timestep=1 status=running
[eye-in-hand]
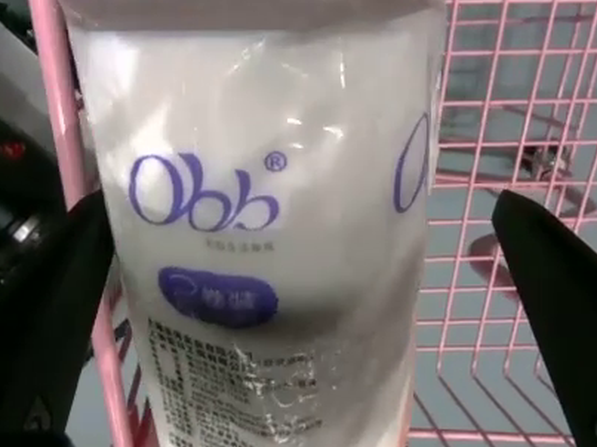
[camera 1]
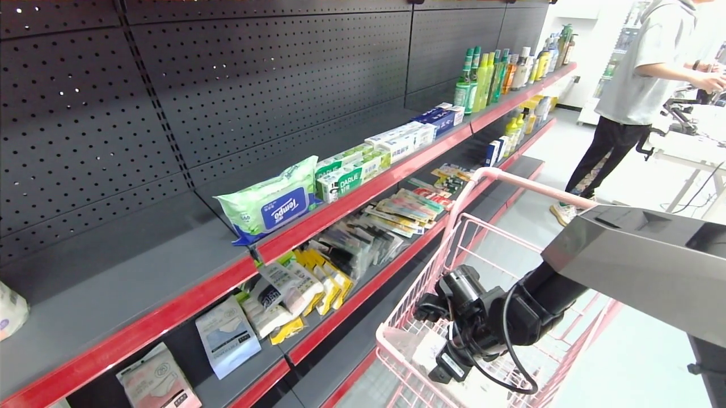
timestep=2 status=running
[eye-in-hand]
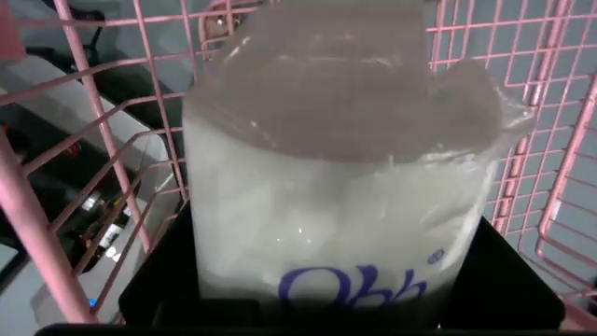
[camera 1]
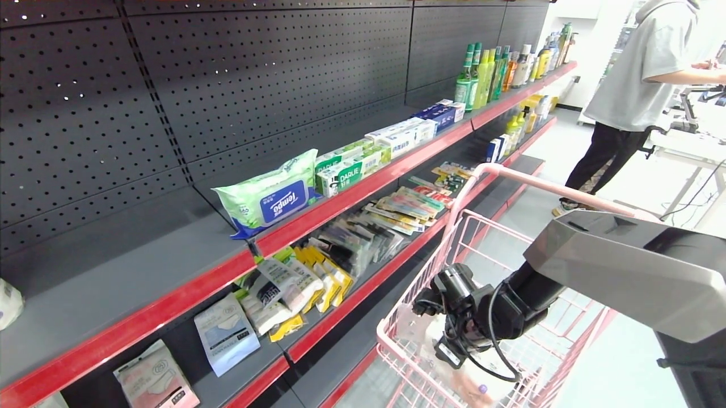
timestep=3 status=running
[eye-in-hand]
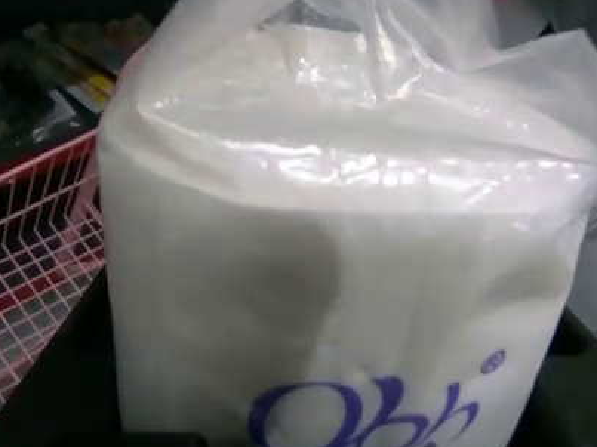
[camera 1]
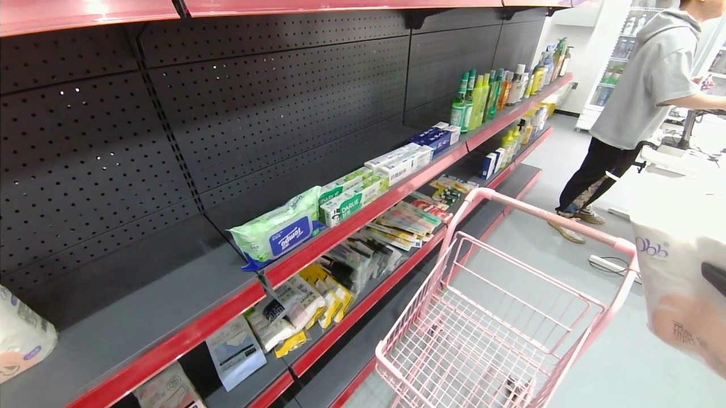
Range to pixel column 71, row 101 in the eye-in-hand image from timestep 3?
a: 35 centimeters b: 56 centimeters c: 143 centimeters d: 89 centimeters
d
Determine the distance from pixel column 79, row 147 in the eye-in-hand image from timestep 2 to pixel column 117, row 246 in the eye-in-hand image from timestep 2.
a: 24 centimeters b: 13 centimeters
a
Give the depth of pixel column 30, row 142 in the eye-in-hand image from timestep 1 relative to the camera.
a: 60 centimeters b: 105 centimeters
a
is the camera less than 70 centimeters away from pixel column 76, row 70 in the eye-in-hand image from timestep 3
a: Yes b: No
b
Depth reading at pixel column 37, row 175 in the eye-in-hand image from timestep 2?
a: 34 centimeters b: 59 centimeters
b
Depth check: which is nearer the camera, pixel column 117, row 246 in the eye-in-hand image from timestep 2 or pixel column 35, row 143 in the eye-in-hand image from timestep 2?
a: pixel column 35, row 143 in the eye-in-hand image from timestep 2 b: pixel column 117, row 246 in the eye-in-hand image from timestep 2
a
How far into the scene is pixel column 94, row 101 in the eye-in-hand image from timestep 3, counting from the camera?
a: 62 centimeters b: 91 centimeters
b
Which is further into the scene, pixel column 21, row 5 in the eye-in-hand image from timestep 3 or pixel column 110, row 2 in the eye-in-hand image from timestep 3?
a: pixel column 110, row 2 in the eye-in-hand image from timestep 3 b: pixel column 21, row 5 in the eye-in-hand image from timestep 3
a
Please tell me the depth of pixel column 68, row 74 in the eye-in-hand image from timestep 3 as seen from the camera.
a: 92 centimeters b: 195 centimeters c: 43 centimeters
a
